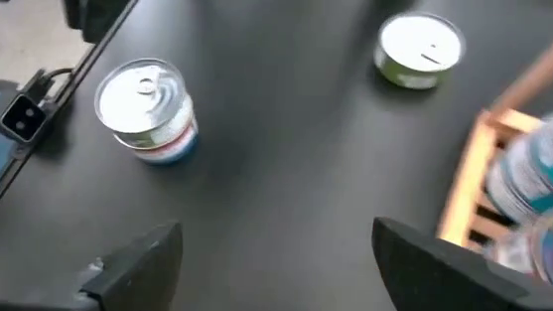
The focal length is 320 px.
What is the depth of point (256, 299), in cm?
29.7
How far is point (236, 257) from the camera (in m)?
0.314
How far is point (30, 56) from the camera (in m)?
1.578
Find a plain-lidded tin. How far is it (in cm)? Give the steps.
Location: (419, 51)
Opposite edges: (378, 41), (459, 60)
Size in pixels = √((459 - 378)² + (60 - 41)²) = 83 px
True size ≈ 8.7 cm
Distance from the camera = focal length · true size / size in pixels = 320 · 8.7 / 83 = 33.5 cm
